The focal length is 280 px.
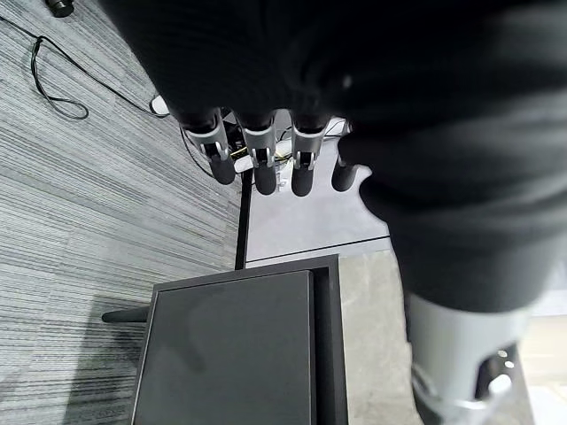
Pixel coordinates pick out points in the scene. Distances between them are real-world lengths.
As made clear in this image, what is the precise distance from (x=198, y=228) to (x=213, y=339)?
1.883 feet

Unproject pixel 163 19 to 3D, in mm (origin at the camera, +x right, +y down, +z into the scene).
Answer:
(-27, -45, 61)

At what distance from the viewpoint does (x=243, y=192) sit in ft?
3.797

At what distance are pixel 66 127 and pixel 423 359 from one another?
843 mm

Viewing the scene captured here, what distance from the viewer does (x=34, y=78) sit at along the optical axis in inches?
24.03

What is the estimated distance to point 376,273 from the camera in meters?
0.339

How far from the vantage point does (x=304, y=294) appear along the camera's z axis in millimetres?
379

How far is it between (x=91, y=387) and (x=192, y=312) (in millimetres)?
359

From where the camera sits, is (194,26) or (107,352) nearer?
(194,26)

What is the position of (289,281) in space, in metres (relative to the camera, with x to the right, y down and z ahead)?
(-0.001, 0.074, 0.399)

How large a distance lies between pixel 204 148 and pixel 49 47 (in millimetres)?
814

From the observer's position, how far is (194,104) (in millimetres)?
88

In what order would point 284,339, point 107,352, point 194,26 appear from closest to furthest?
point 194,26 < point 284,339 < point 107,352

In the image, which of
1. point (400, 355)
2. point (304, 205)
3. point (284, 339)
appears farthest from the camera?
point (304, 205)

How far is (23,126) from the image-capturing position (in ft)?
1.912

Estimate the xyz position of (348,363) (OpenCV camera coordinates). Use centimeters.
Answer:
(6.6, 15.3, 32.0)

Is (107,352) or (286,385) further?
(107,352)

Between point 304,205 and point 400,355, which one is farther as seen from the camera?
point 304,205

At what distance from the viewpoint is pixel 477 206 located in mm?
62

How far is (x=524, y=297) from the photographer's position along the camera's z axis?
76mm

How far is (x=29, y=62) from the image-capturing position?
607 millimetres

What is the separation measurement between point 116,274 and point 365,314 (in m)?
0.634

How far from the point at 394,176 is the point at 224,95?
0.175ft
